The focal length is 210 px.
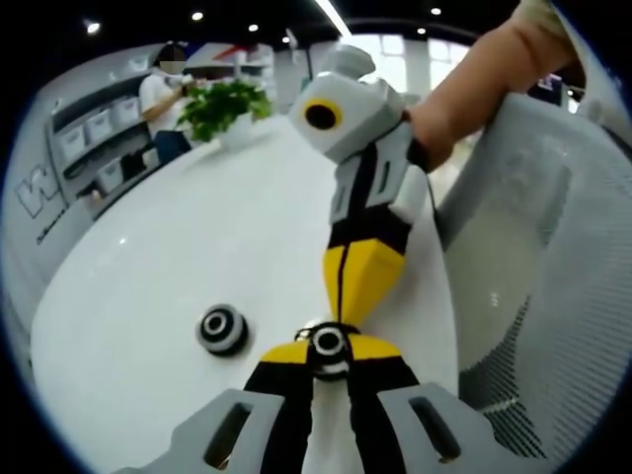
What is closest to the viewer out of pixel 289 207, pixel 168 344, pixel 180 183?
pixel 168 344

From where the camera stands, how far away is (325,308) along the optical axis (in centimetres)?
16.3

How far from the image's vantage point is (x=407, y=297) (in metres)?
0.161

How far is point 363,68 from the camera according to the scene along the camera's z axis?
10.8 cm

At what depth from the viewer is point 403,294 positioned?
16.3 cm

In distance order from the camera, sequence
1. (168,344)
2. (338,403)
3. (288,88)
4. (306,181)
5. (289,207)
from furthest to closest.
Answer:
(288,88) > (306,181) > (289,207) > (168,344) > (338,403)

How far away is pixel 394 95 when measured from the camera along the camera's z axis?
0.120m

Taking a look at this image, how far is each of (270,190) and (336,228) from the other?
230 millimetres

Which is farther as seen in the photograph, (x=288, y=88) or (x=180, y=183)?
(x=288, y=88)

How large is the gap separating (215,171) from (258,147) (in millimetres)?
183

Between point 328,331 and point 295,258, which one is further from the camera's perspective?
point 295,258

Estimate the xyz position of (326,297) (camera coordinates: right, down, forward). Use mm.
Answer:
(2, 46, 171)

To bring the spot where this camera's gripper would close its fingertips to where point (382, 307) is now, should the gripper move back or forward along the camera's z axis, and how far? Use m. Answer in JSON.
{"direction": "forward", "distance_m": 0.042}

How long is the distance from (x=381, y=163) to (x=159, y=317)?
0.252m

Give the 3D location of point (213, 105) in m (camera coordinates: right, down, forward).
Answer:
(-0.373, -0.467, 0.528)

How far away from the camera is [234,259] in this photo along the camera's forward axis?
22.0 cm

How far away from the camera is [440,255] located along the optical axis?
190 mm

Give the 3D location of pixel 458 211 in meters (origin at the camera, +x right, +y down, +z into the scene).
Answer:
(0.161, -0.037, 0.213)

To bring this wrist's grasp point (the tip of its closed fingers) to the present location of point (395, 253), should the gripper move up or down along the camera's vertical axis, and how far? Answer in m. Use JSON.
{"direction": "up", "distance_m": 0.053}

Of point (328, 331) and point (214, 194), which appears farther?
point (214, 194)

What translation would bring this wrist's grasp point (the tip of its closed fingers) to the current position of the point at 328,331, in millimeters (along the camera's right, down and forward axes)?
(-1, -1, 13)

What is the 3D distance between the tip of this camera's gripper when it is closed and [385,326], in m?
0.052

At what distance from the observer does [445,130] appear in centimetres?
15.0

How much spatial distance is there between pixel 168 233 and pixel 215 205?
0.327ft

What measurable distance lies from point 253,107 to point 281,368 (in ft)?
2.464

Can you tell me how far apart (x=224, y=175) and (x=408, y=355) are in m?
0.510

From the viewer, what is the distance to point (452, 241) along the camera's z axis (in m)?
0.230
